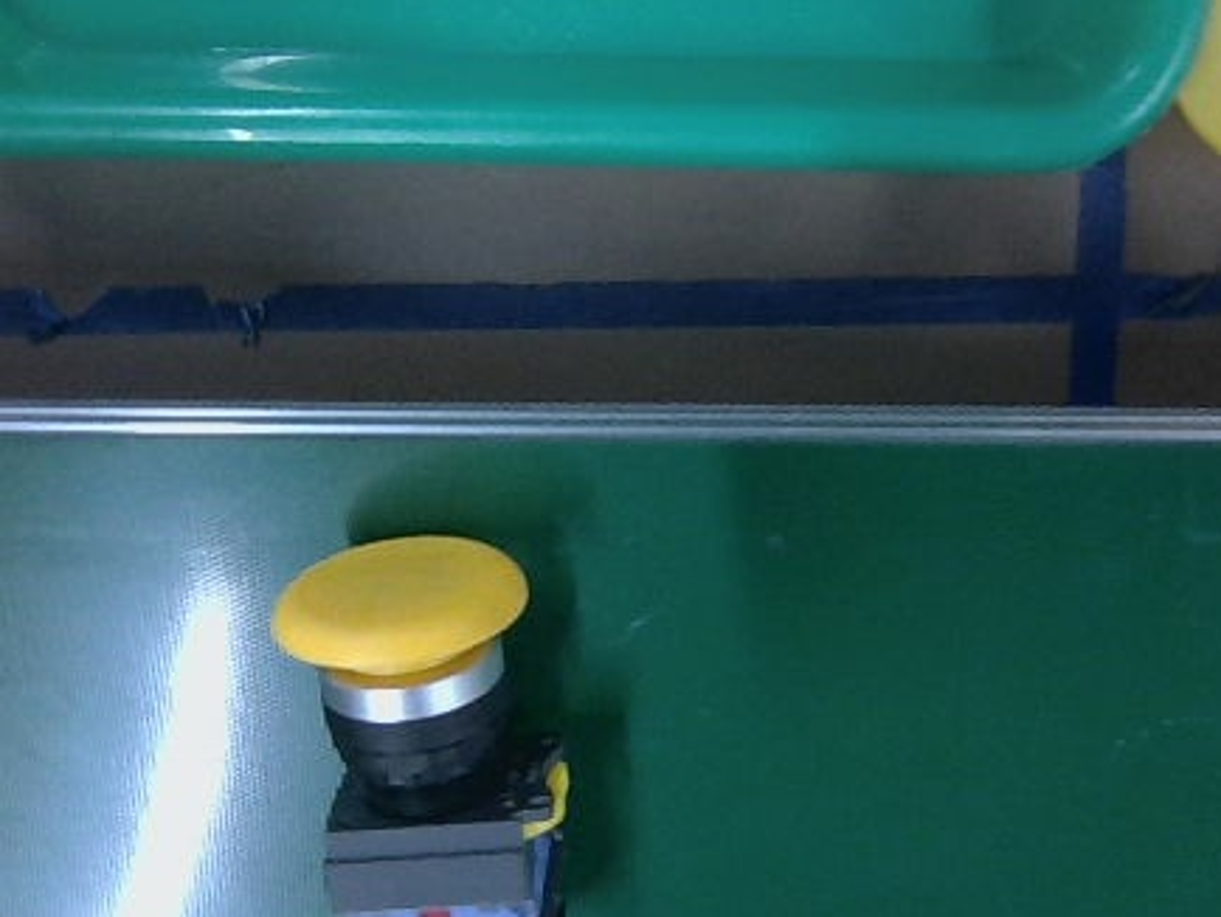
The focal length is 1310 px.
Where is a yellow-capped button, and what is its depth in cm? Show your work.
Position in the image: (384, 608)
Endpoints: (272, 620), (527, 595)
Apparent span = sqrt((527 - 272)^2 + (620 - 595)^2) = 256 px
Physical span ≈ 4.0 cm
Distance from the camera = focal length * physical span / apparent span = 1310 * 4.0 / 256 = 20.5 cm
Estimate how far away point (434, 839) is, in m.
0.202
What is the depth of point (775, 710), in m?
0.229
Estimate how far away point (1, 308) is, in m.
0.278
